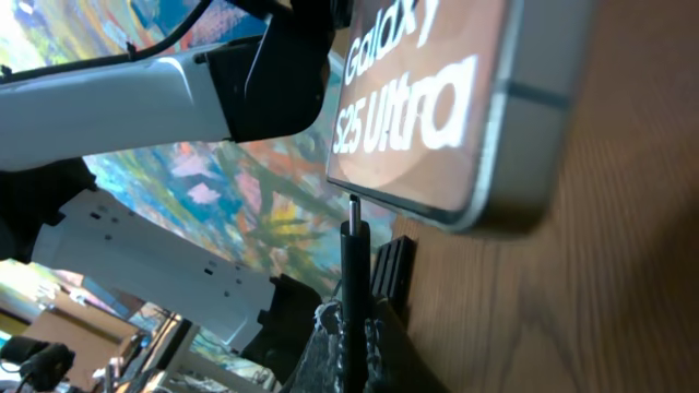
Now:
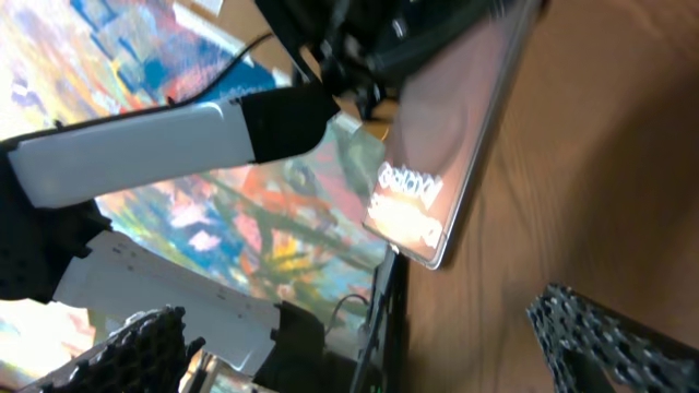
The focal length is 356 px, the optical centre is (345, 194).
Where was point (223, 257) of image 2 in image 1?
[220, 212]
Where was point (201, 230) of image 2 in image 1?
[201, 183]
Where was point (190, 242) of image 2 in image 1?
[189, 193]
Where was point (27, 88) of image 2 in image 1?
[33, 7]
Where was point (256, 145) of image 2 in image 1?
moved
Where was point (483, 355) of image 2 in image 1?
[489, 358]
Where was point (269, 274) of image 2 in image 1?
[264, 236]
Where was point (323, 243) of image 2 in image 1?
[324, 213]
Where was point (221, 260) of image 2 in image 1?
[217, 215]
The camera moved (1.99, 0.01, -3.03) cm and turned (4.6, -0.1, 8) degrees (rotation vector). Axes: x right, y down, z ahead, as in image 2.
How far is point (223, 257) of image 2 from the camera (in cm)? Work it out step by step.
Match in image 1: (220, 212)
Lens distortion: small
With the camera's turn undone = (220, 212) rotated by (-4.6, 0.1, -8) degrees = (225, 258)
Shift in x = 225 − 223 = 2 px, too small to triangulate
Depth ≈ 136.5 cm
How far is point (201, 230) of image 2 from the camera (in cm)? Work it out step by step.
Match in image 1: (201, 183)
Lens distortion: small
With the camera's turn undone = (201, 183) rotated by (-4.6, 0.1, -8) degrees = (203, 232)
Shift in x = 203 − 201 = 2 px, too small to triangulate
Depth ≈ 127.5 cm
